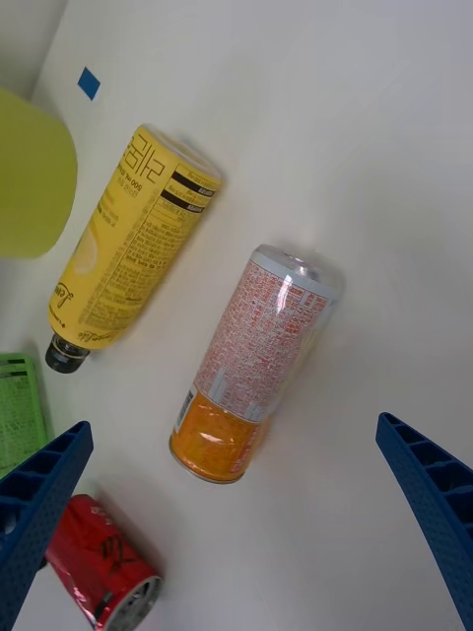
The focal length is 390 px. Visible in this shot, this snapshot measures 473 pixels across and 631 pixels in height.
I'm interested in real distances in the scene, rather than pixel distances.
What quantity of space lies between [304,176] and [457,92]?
0.088 meters

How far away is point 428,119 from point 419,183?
0.111ft

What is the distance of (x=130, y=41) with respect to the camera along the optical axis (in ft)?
1.134

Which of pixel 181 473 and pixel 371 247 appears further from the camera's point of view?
pixel 181 473

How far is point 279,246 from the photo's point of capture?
252mm

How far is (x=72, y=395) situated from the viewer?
0.380m

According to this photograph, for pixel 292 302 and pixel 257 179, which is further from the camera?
pixel 257 179

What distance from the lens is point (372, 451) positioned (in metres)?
0.214

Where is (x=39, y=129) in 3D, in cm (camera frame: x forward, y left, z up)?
(36.5, 18.6, 17.8)

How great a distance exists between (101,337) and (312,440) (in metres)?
0.171

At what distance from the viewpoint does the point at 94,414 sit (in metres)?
0.359

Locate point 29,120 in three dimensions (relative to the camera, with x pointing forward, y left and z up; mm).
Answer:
(357, 192, 182)

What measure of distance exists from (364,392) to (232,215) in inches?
5.84

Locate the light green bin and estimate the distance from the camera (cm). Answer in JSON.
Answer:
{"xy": [29, 175], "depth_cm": 35.3}

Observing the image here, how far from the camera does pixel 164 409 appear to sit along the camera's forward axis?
30.8 centimetres

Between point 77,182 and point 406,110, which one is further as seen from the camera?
point 77,182

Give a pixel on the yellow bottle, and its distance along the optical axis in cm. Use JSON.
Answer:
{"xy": [132, 253], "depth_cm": 25.9}

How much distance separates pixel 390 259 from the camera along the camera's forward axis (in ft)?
0.694

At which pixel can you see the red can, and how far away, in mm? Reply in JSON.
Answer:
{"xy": [101, 573], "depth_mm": 269}

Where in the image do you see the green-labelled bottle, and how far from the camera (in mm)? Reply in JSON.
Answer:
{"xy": [19, 413], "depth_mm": 371}

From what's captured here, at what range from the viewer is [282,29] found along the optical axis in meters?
0.255
